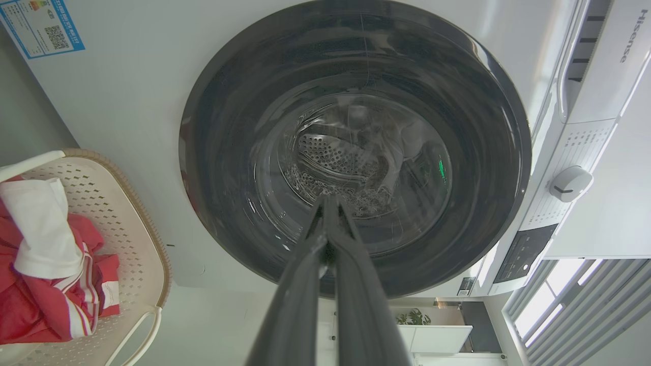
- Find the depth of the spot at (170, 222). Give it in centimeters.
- roughly 48.9 cm
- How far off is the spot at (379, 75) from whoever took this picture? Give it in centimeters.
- roughly 30.0 cm
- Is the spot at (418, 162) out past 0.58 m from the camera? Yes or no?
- no
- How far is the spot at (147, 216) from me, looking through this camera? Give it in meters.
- roughly 0.400 m
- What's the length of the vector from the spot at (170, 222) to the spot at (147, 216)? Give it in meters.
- roughly 0.093 m
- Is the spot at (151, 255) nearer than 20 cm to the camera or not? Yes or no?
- no
